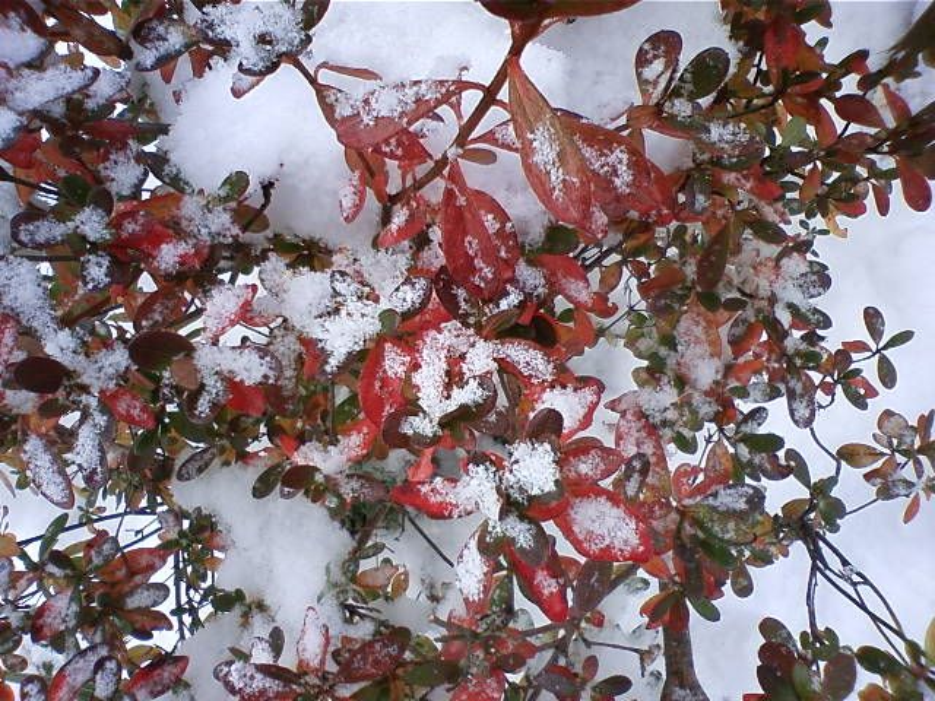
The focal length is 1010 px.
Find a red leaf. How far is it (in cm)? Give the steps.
Location: (551, 158)
Edges: (509, 60), (593, 237)
Apparent size = √((593 - 509)² + (237 - 60)²) = 196 px
Physical size ≈ 3.7 cm
Distance from the camera = focal length × physical size / apparent size = 1010 × 3.7 / 196 = 19.1 cm
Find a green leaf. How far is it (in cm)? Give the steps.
Location: (703, 75)
Edges: (675, 95), (726, 53)
Apparent size = √((726 - 675)² + (95 - 53)²) = 66 px
Physical size ≈ 1.5 cm
Distance from the camera = focal length × physical size / apparent size = 1010 × 1.5 / 66 = 23.0 cm
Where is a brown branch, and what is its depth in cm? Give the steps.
Location: (471, 119)
Edges: (390, 208), (538, 25)
Apparent size = √((538 - 390)² + (208 - 25)²) = 235 px
Physical size ≈ 4.8 cm
Distance from the camera = focal length × physical size / apparent size = 1010 × 4.8 / 235 = 20.6 cm
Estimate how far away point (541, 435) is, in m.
0.220
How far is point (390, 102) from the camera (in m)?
0.210
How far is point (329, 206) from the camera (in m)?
0.275
